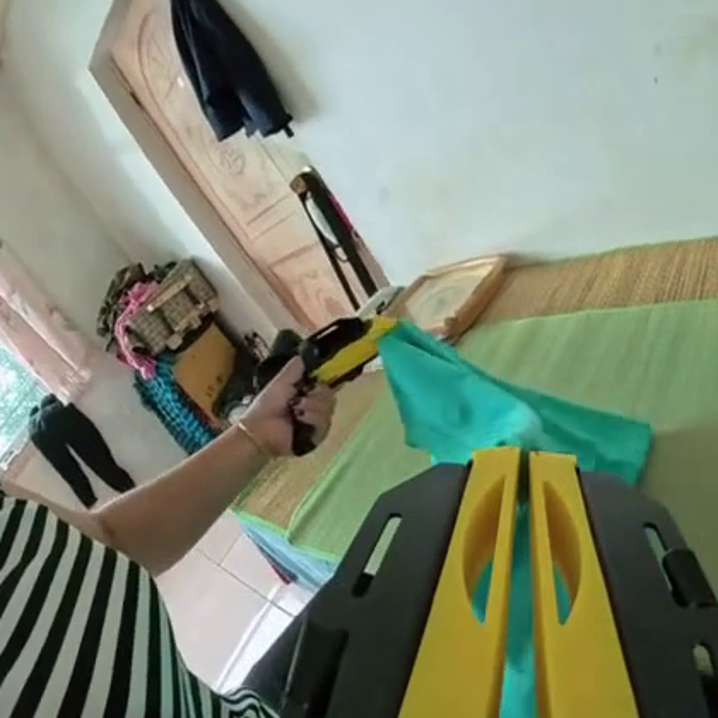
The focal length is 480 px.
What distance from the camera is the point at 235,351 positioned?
3.44 meters

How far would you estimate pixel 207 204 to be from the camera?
288.1 cm

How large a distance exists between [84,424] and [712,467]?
390.0 cm

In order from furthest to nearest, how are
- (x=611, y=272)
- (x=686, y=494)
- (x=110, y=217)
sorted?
(x=110, y=217)
(x=611, y=272)
(x=686, y=494)

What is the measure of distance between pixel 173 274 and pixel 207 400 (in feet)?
2.81

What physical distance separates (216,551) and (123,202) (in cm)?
245.7

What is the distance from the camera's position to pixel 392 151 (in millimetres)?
1662

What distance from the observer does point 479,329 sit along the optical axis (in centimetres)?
142.7

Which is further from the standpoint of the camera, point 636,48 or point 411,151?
point 411,151

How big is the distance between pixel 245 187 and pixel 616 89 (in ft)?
6.27

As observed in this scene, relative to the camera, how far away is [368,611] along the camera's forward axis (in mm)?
72

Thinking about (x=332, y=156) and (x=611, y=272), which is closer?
(x=611, y=272)

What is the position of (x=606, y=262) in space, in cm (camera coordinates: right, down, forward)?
(71.6, -31.9, 130.3)

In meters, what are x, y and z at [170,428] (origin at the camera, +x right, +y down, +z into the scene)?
(-1.489, 0.473, 3.672)

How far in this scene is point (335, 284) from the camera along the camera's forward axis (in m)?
2.54

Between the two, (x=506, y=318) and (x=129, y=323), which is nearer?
(x=506, y=318)

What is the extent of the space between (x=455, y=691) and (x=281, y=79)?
205.9 cm

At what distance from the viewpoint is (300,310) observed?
3032 millimetres

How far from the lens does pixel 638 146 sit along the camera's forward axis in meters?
1.09

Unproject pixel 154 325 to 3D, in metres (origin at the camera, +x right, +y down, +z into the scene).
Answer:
(-1.277, -0.240, 2.962)

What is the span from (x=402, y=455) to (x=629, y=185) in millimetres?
974

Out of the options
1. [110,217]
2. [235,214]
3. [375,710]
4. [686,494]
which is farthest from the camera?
[110,217]

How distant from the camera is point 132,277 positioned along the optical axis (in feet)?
10.63
